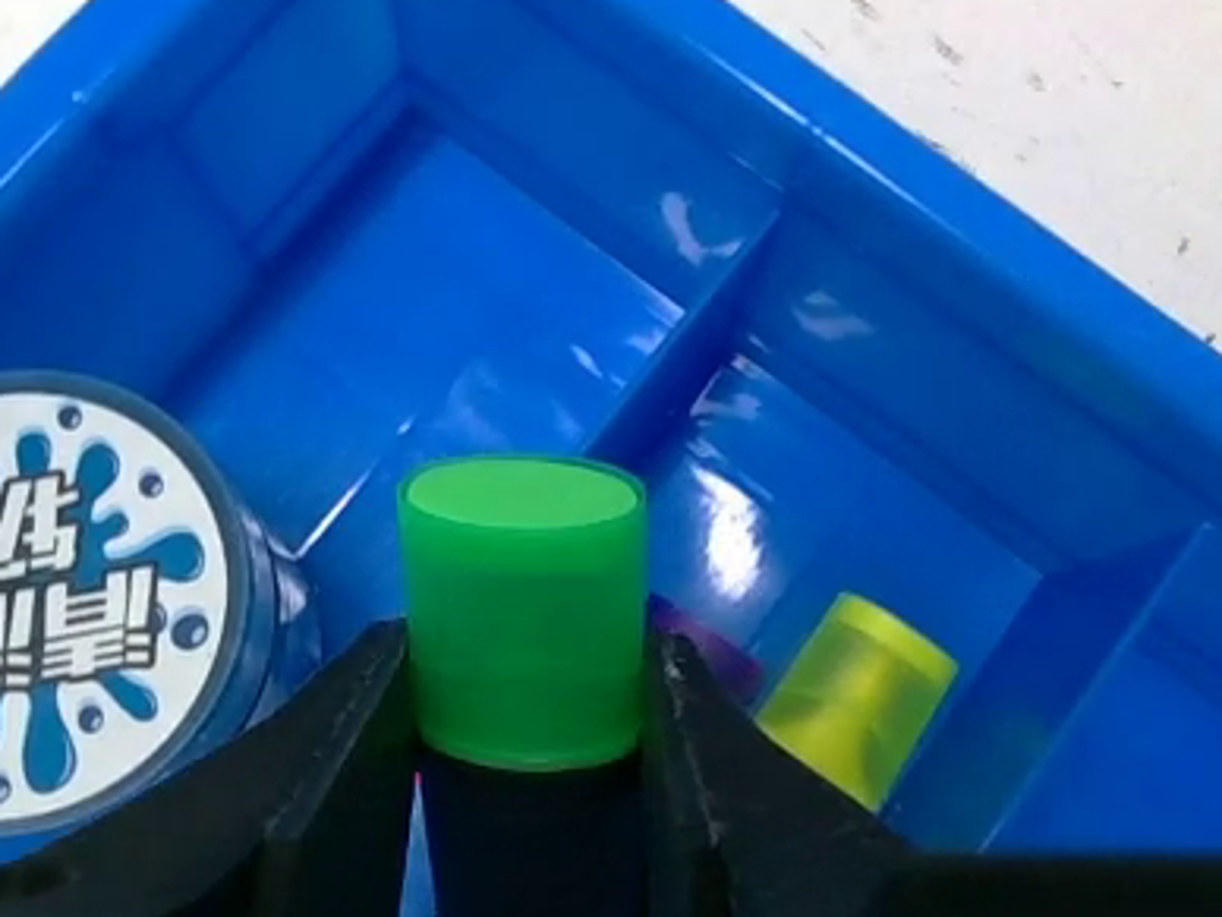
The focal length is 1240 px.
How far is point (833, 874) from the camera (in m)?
0.08
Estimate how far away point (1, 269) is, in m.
0.18
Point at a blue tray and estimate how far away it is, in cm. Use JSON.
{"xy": [398, 174], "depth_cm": 25.4}
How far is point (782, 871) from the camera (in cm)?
7.7
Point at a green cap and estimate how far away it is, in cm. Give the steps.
Pixel: (524, 546)
Edges: (524, 458), (524, 767)
Apparent size = 767 - 458 = 309 px
Physical size: about 3.4 cm
Distance from the camera = focal length * physical size / apparent size = 1240 * 3.4 / 309 = 13.6 cm
